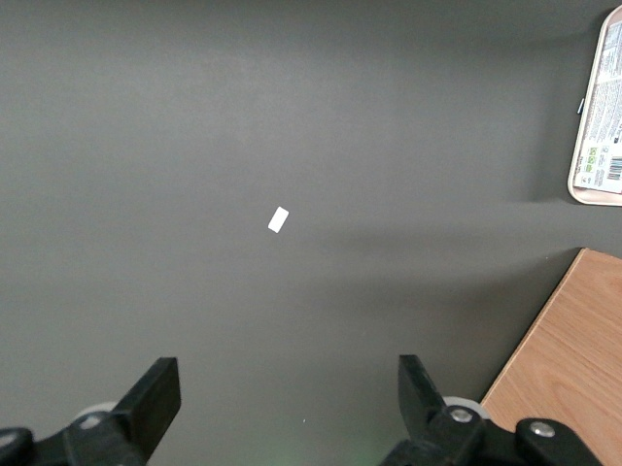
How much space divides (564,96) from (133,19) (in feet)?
1.919

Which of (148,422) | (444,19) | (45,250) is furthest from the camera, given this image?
(45,250)

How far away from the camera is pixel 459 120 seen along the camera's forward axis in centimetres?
52.4

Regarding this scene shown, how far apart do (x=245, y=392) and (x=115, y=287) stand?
276 millimetres

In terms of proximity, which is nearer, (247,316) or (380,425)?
(247,316)

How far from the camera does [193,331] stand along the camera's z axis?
2.005 feet

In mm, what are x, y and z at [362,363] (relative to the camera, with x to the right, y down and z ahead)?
(83, 211, 632)

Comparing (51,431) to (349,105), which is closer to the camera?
(349,105)

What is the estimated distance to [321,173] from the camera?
0.545 m

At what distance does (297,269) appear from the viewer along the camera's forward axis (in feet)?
1.912

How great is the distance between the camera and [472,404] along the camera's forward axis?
1.997ft

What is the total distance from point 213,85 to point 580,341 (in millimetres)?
611

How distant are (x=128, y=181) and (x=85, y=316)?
0.238 meters

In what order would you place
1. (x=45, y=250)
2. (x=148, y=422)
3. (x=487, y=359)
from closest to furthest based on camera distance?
(x=148, y=422) < (x=45, y=250) < (x=487, y=359)

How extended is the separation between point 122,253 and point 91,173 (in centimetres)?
12.5

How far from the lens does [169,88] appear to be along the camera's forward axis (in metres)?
0.512

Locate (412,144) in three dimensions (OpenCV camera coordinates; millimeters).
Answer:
(140, -133, 533)

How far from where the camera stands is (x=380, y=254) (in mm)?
577

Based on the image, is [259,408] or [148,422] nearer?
[148,422]

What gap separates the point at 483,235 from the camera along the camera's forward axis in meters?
0.569

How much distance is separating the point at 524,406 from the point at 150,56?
0.729 metres

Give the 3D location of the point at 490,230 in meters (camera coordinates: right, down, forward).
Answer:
(0.267, -0.011, 0.567)

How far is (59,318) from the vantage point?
23.60 inches
